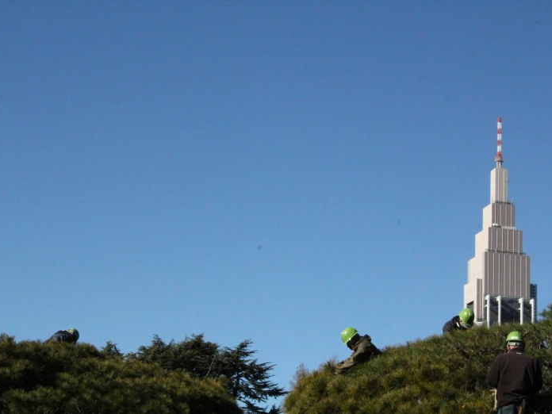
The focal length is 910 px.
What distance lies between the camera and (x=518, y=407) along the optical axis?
12233 mm

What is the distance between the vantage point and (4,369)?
16.5 meters

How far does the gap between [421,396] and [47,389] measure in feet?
22.0

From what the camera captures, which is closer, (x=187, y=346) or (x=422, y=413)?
(x=422, y=413)

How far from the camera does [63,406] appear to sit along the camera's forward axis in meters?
16.5

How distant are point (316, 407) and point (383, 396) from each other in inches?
54.7

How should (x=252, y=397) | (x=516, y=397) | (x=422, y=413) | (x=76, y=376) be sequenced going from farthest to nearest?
(x=252, y=397)
(x=76, y=376)
(x=422, y=413)
(x=516, y=397)

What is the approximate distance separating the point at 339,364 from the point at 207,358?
68.1 feet

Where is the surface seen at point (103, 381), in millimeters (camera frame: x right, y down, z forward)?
(-3331, 3362, 17575)

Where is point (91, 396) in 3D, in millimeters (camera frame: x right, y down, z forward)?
(-3418, 3522, 16873)

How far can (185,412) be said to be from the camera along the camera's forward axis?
17930 mm

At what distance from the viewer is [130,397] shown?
17286mm

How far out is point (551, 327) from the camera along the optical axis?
49.8 feet

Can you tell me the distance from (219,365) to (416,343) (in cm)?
2035

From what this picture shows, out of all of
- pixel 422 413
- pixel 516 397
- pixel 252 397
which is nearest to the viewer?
pixel 516 397

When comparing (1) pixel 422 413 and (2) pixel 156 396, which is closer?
(1) pixel 422 413

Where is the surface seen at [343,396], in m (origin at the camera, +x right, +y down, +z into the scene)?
(1.18, 3.30, 15.81)

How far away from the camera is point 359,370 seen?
53.8 feet

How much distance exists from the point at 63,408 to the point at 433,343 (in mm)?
6830

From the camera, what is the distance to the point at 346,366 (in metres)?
16.6

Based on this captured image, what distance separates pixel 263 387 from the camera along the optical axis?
3532 cm

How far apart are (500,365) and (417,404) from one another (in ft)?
8.79

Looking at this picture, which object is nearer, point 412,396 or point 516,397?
point 516,397
